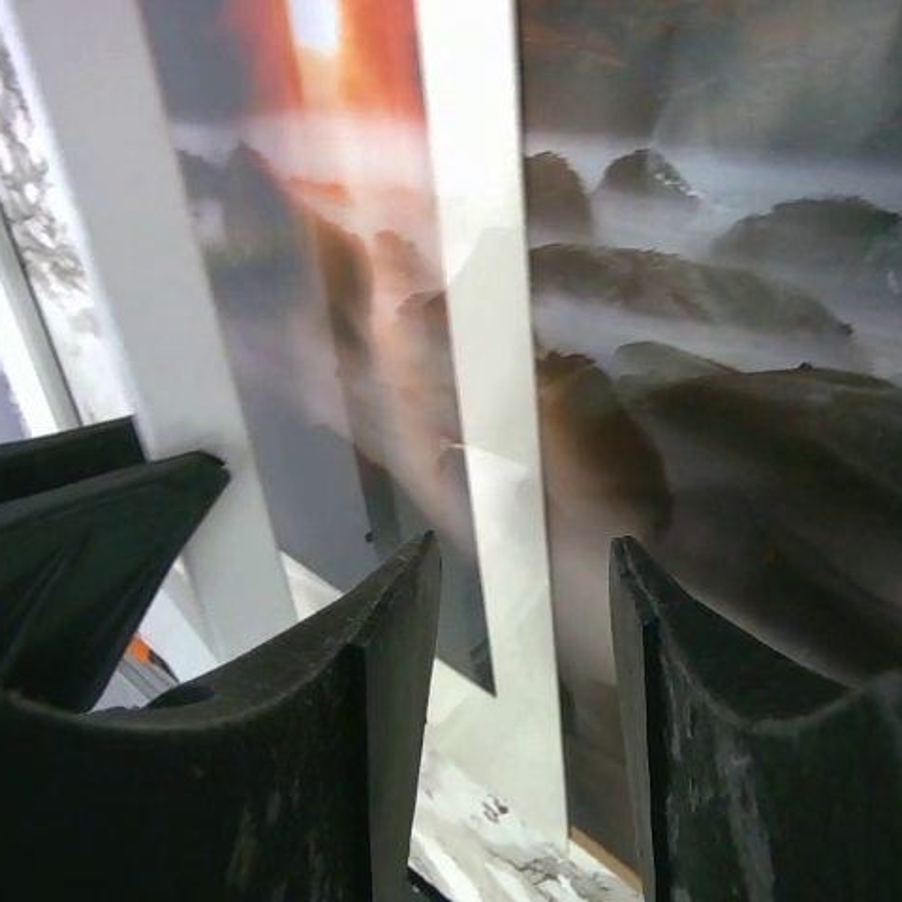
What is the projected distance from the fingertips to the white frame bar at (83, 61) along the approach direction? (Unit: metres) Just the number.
0.085
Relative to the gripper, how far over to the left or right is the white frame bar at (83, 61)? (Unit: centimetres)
left 9.4
